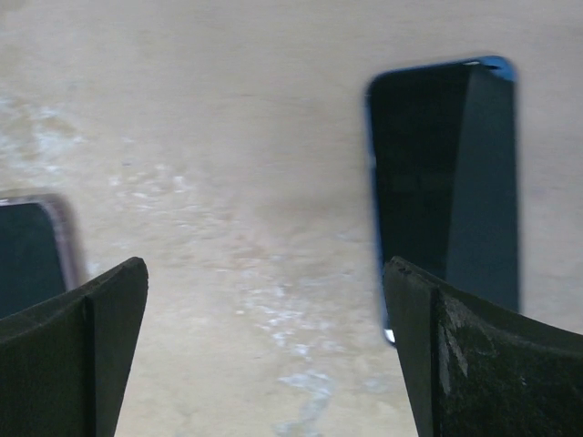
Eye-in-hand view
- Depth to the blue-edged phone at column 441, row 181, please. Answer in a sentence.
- The blue-edged phone at column 441, row 181 appears at a camera distance of 20.6 cm.
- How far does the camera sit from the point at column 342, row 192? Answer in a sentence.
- The point at column 342, row 192 is at a depth of 21.6 cm.
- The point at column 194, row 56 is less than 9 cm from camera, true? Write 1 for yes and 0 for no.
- 0
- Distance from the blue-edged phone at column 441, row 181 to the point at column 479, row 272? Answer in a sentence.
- The 3D distance between the point at column 479, row 272 and the blue-edged phone at column 441, row 181 comes to 5.3 cm.
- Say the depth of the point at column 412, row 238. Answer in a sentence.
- The depth of the point at column 412, row 238 is 21.4 cm.
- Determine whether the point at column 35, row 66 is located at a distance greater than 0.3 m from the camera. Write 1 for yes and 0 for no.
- 0
